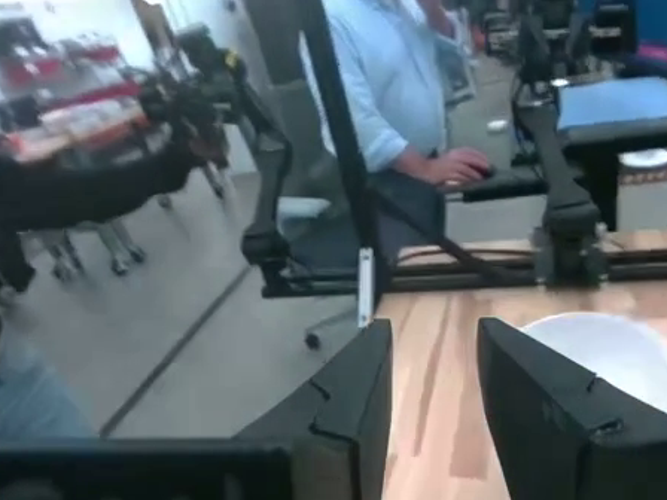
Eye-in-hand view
Prompt: distance camera the light blue shirt at [389, 85]
Response: 1.34 m

Prompt: Of pixel [282, 325] and pixel [377, 494], which is a longer way from the camera?
Response: pixel [282, 325]

Prompt: What's the distance to pixel [161, 420] from the camera position?
Response: 2.07 m

Prompt: between pixel [194, 213] and pixel [64, 298] which is further from camera
Response: pixel [194, 213]

Prompt: Please determine how far apart pixel [194, 213] and the light blue shirt at [389, 85] are.
Response: 3.20 m

Prompt: How far is pixel [271, 393] from me, looking through this camera?
Response: 2.03 m

